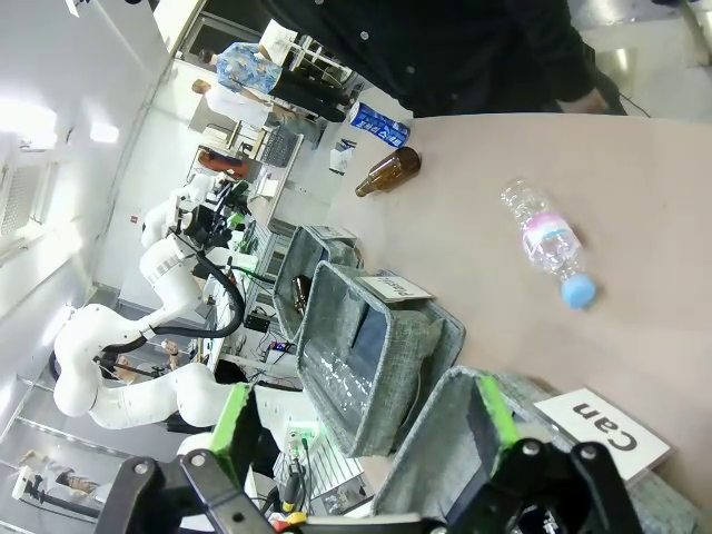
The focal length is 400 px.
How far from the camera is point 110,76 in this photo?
10.975ft

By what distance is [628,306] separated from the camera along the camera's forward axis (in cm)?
30.9

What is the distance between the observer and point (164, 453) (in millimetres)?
3760

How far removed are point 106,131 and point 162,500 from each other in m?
5.021

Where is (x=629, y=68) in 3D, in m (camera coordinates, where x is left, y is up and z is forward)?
(-1.080, 0.821, 1.174)

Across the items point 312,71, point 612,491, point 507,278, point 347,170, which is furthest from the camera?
point 312,71

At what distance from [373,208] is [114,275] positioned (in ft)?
18.310

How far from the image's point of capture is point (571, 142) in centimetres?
41.9

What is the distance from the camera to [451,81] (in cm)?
62.5

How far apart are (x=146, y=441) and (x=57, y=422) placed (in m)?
1.058

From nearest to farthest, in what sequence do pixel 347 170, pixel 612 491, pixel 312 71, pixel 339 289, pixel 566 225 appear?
pixel 612 491 → pixel 566 225 → pixel 339 289 → pixel 347 170 → pixel 312 71

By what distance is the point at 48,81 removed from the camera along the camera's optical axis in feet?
7.448

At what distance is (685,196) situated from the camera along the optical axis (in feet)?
0.895

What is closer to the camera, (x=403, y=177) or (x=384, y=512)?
(x=384, y=512)

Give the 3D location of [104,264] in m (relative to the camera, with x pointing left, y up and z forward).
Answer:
(3.674, 0.164, 5.046)

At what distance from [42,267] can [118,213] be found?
1.972m

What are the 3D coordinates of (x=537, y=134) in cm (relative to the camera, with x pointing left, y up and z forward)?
(-24.2, 18.9, 47.6)

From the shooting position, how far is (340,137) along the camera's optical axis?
4.021 meters

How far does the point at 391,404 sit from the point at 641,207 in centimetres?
36.4

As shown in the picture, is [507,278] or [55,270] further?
[55,270]

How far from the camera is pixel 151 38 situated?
12.907 ft

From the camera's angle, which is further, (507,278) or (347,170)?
(347,170)

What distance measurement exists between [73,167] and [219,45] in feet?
10.758
